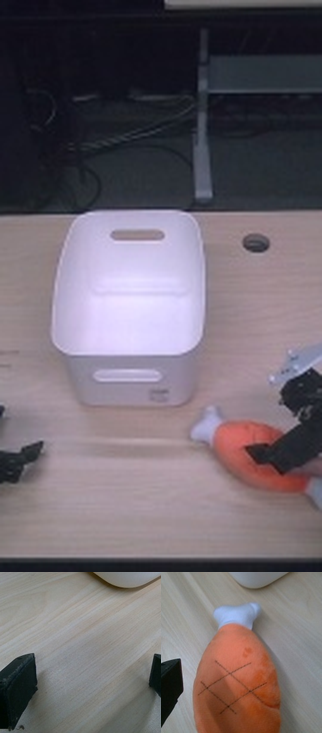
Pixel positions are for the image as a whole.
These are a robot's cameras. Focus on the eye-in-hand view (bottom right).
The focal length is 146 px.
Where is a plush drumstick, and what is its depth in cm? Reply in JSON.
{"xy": [239, 683], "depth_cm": 11.5}
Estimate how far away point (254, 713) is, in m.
0.110
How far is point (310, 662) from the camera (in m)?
0.160
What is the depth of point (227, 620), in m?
0.152
